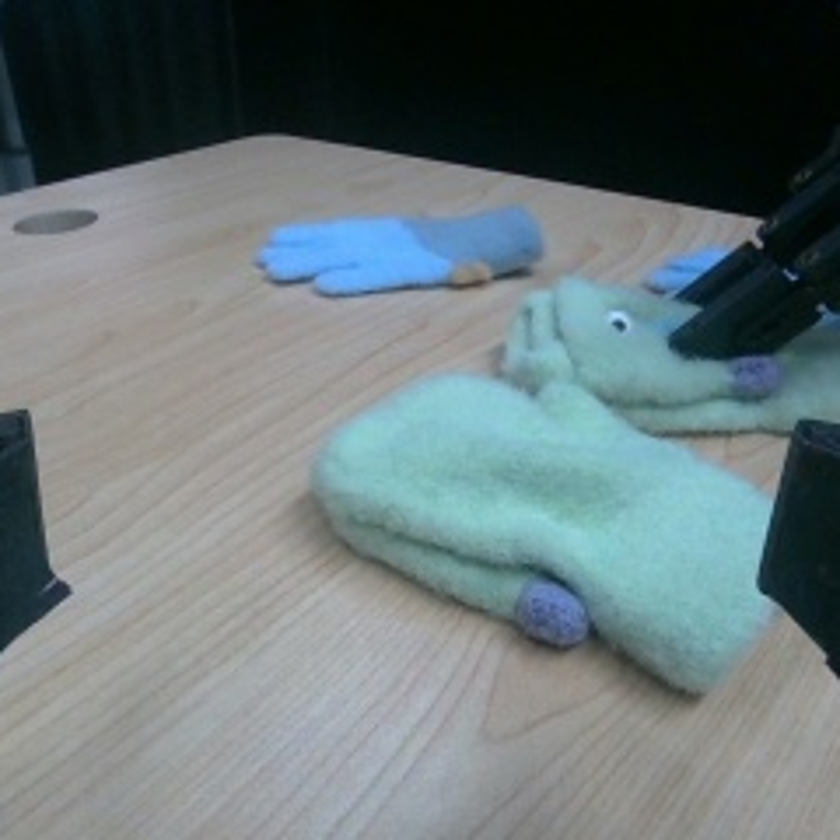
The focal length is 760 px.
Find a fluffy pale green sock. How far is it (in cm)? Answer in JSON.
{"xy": [495, 488], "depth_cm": 18.2}
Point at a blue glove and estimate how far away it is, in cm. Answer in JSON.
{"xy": [362, 253], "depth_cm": 35.8}
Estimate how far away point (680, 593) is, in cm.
15.5
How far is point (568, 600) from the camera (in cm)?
16.1
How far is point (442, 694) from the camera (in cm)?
15.7
